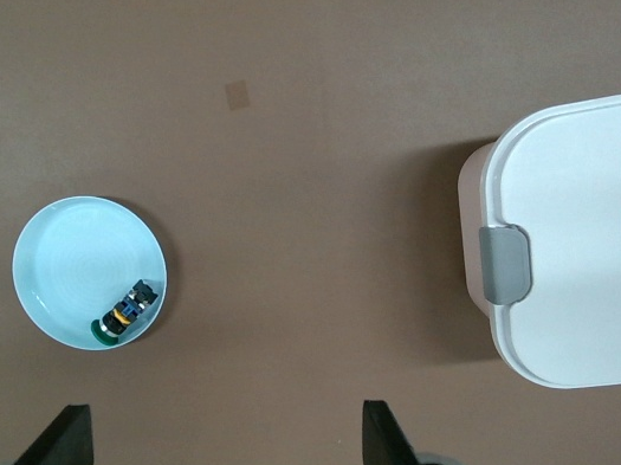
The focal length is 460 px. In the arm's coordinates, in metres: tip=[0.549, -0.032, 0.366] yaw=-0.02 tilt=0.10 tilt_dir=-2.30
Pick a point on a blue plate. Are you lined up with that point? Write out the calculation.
Blue plate: at (66, 256)
Spot straight below the gripper: (271, 237)
Offset right in the image ~ -0.246 m
Offset up in the image ~ -0.021 m
Image right, in the arm's axes = (cos(yaw), sin(yaw)) = (cos(-0.02), sin(-0.02)) = (1.000, -0.020)
Image up, in the arm's axes = (-sin(yaw), cos(yaw)) = (0.020, 1.000)
Move = offset right * image right + offset up * image up = -0.246 * (1.000, -0.020) + (-0.021) * (0.020, 1.000) = (-0.246, -0.016) m
New position = tip + move = (0.549, -0.032) + (-0.246, -0.016) = (0.303, -0.048) m
Length of the move = sqrt((-0.246)**2 + (-0.016)**2) = 0.247 m
Lined up (within 0.02 m)? 0.247 >= 0.02, so no
